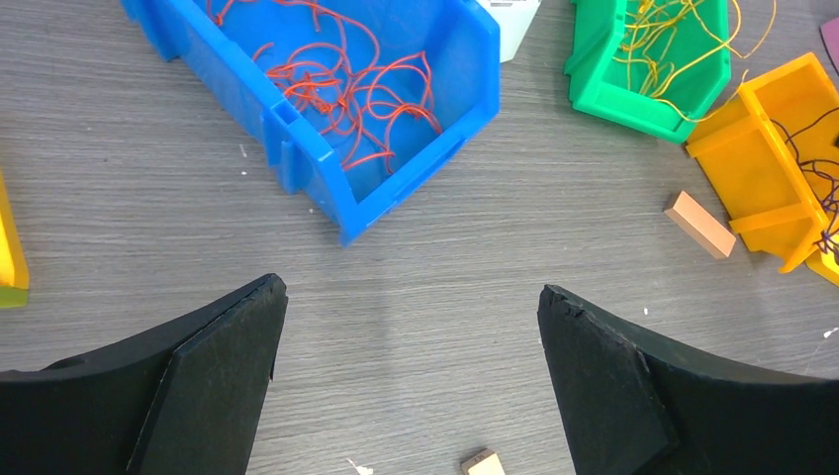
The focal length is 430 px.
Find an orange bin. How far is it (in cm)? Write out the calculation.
Position in the image: (741, 152)
Edge pixels: (741, 85), (824, 230)
Apparent size = sqrt((824 - 741)^2 + (230 - 85)^2) = 167 px
Actual size ≈ 14.4 cm
Distance from the camera = focal length * actual size / apparent size = 430 * 14.4 / 167 = 37.1 cm
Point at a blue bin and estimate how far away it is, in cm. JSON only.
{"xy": [444, 27], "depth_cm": 28.8}
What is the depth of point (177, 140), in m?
0.307
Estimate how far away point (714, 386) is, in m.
0.061
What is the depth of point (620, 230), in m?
0.399
